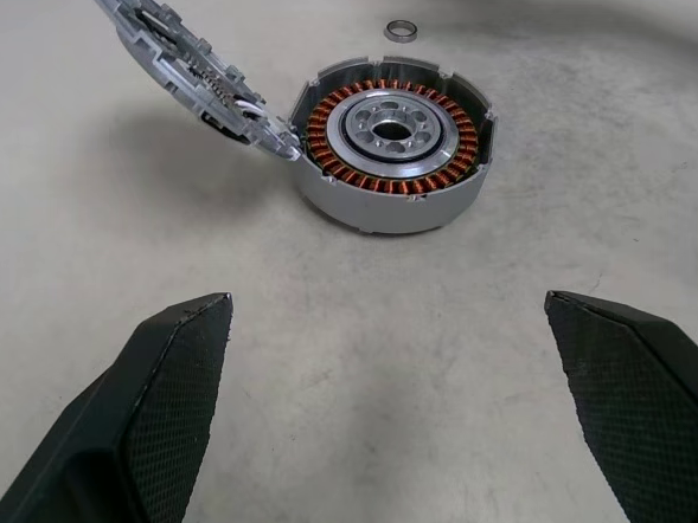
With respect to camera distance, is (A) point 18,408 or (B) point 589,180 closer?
(A) point 18,408

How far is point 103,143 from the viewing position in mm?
178

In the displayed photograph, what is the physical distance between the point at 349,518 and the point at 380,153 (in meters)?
0.109

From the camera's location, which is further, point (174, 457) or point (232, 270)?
point (232, 270)

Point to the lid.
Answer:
[189,63]

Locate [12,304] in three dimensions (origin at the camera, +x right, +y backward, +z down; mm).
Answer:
(-105, -141, 13)

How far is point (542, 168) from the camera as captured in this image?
18.2 cm

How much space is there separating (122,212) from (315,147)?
72 millimetres

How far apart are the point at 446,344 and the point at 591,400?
5.9 cm

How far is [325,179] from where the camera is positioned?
0.148 metres

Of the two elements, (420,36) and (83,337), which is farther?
(420,36)

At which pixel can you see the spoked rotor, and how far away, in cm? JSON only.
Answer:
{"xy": [349, 175], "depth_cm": 15.2}

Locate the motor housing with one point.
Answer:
[372,211]

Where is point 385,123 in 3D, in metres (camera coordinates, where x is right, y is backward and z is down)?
(0.013, -0.170, -0.050)

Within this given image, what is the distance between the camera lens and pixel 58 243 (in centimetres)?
15.4

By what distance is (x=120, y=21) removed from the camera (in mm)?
115

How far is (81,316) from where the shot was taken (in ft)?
0.459

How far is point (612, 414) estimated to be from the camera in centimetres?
7.7

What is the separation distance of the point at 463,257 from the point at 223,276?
0.262 feet

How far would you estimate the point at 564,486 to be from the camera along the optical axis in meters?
0.106
